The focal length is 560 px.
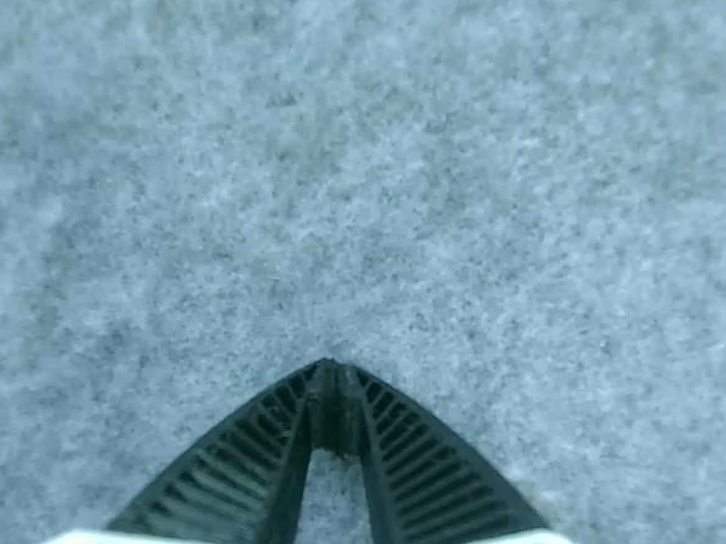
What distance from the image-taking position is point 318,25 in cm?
11.3

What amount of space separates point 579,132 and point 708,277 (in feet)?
0.124

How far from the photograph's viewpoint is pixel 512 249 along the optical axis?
112 millimetres

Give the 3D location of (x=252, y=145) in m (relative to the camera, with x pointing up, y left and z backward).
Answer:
(0.026, 0.023, -0.117)

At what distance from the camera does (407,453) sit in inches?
3.72

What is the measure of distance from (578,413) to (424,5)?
0.285 feet

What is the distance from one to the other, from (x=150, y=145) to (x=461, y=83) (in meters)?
0.066

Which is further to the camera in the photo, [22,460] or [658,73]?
[22,460]

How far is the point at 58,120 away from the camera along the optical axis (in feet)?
0.400

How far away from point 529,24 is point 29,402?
13.4 centimetres

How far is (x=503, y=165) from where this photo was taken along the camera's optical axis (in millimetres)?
111

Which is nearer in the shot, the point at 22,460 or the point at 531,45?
the point at 531,45

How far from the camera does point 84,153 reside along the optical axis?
122 mm

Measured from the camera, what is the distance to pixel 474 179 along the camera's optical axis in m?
0.112

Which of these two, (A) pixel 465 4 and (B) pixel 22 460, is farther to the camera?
(B) pixel 22 460

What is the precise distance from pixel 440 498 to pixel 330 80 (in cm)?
8.1

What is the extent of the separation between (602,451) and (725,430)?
0.024 metres

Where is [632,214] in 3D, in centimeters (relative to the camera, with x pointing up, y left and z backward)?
(1.1, -5.3, -10.8)

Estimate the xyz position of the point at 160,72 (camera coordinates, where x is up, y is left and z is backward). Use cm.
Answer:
(4.2, 4.2, -11.8)

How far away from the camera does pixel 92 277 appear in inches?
4.88

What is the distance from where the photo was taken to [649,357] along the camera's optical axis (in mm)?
110
